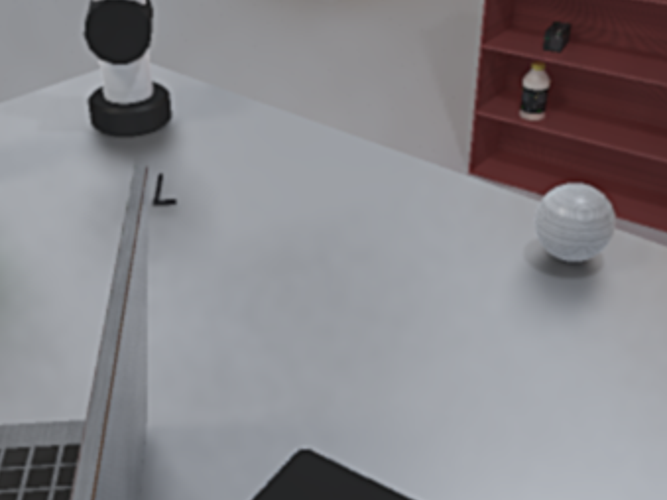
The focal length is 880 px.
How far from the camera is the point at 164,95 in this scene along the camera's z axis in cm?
101.1

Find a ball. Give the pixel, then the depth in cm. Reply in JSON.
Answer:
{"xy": [575, 223], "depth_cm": 74.3}

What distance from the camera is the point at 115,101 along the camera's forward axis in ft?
3.259

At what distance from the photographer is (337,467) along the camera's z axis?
56.6 cm

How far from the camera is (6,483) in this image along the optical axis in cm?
54.3

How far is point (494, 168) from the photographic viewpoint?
2.376 metres

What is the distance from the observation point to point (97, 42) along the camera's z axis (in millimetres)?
938

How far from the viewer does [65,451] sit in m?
0.566

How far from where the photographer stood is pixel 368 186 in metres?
0.900

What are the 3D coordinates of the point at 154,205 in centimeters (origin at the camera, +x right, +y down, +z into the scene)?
(-17.8, -4.4, 86.3)
